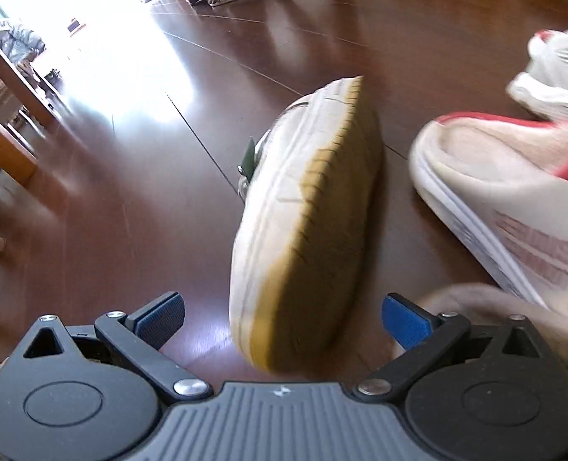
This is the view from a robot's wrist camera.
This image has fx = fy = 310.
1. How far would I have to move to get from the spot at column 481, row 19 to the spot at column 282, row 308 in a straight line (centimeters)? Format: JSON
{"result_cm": 56.8}
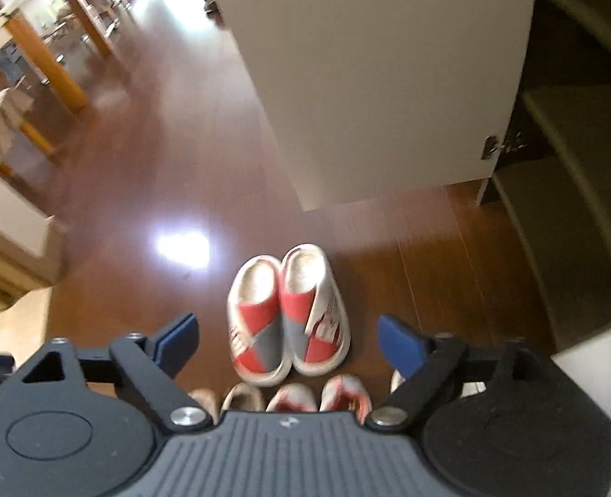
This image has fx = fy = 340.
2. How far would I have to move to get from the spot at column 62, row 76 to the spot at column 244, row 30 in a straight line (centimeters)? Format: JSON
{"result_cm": 155.7}
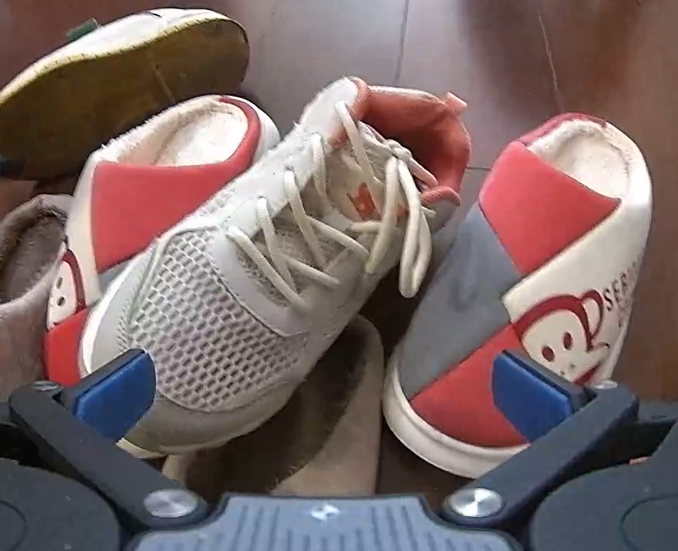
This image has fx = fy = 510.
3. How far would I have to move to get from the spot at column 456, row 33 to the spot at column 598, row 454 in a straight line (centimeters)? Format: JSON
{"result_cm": 45.6}
